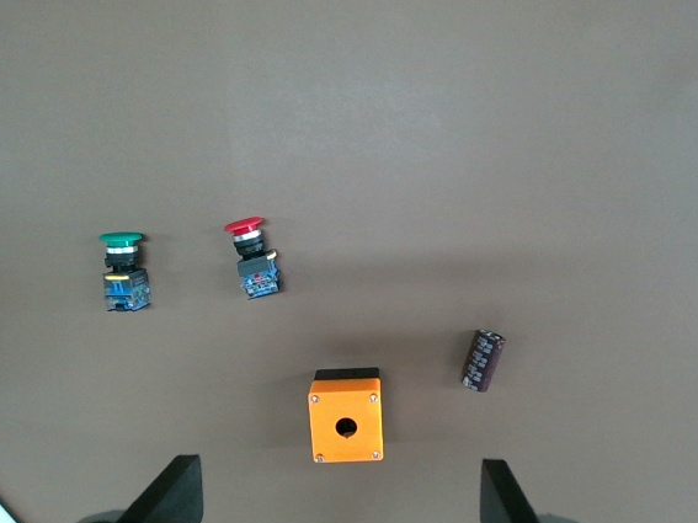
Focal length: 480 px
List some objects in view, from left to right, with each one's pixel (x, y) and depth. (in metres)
- orange box: [345, 405], 0.478 m
- black cylindrical capacitor: [486, 347], 0.506 m

